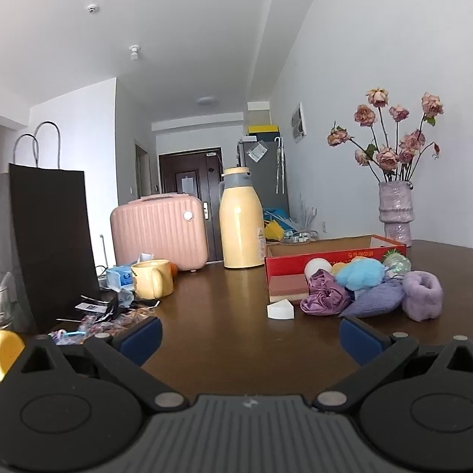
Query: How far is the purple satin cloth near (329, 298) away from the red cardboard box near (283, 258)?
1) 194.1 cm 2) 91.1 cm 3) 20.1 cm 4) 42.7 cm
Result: 3) 20.1 cm
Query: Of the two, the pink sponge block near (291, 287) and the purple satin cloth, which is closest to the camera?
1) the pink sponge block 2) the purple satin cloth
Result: 2) the purple satin cloth
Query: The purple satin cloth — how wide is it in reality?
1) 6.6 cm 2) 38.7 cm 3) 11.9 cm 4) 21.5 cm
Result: 1) 6.6 cm
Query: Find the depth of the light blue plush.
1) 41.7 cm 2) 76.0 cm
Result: 1) 41.7 cm
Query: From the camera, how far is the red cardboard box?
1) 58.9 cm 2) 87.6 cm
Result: 1) 58.9 cm
